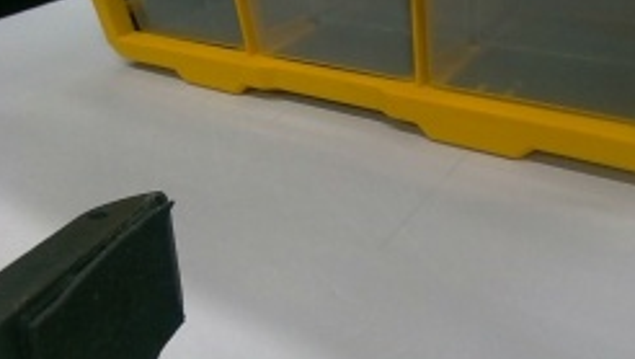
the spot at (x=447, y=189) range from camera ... 10.1 in.
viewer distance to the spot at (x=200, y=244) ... 9.9 in.
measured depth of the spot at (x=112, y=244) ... 3.1 in.
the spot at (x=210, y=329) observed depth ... 8.2 in.
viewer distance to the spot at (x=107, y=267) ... 3.0 in.
